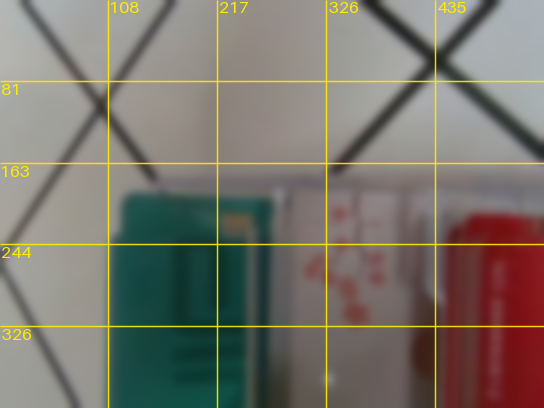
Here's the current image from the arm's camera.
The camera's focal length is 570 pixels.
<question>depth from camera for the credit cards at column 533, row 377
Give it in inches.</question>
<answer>4.5</answer>
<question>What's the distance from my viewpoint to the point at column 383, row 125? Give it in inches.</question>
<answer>7.0</answer>
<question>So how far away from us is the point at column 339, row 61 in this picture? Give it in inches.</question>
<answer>7.4</answer>
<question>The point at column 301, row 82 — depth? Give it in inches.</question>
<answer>7.7</answer>
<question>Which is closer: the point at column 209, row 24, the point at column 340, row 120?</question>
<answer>point at column 340, row 120</answer>
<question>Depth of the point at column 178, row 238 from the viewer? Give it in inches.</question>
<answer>5.1</answer>
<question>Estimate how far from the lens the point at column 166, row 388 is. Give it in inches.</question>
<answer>5.0</answer>
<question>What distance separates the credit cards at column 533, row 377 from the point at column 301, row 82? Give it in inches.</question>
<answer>4.6</answer>
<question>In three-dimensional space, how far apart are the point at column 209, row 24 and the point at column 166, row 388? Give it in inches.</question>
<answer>5.6</answer>
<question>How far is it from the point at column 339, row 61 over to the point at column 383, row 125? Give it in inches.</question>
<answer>1.0</answer>
